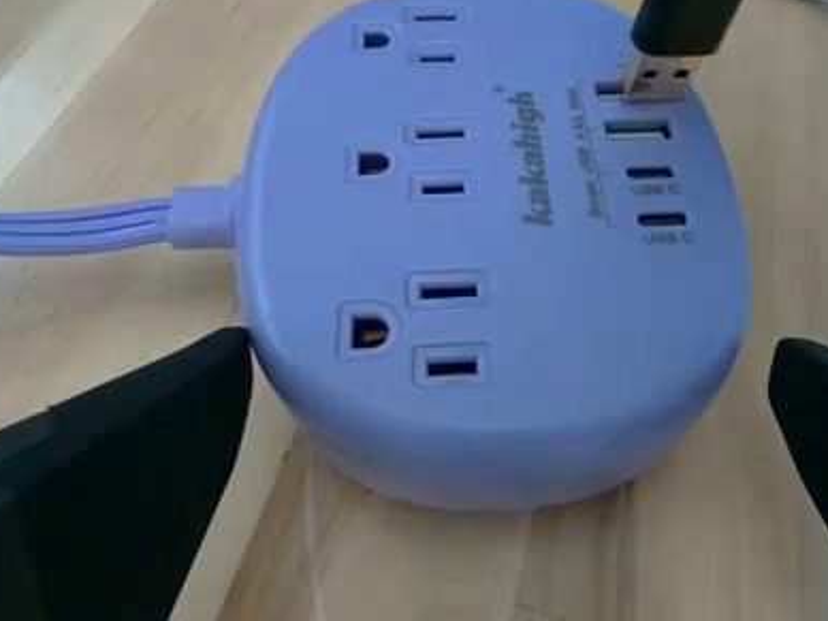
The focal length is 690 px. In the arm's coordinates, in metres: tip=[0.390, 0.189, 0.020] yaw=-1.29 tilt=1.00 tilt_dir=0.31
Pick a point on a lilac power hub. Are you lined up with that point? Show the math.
Lilac power hub: pixel (489, 259)
Where the gripper would land if lowered straight down: (515, 365)
Gap right in the image ≈ -0.003 m
Gap up in the image ≈ 0.011 m
Image right, in the arm's axes = (cos(yaw), sin(yaw)) = (cos(-1.29), sin(-1.29)) = (0.277, -0.961)
Image up, in the arm's axes = (-sin(yaw), cos(yaw)) = (0.961, 0.277)
Move = gap right × image right + gap up × image up = -0.003 × (0.277, -0.961) + 0.011 × (0.961, 0.277) = (0.010, 0.006) m
Goal = tip + move = (0.390, 0.189) + (0.010, 0.006) = (0.400, 0.195) m
Distance to move = √(0.010² + 0.006²) = 0.012 m
Lined up (within 0.02 m)? 0.012 < 0.02, so yes
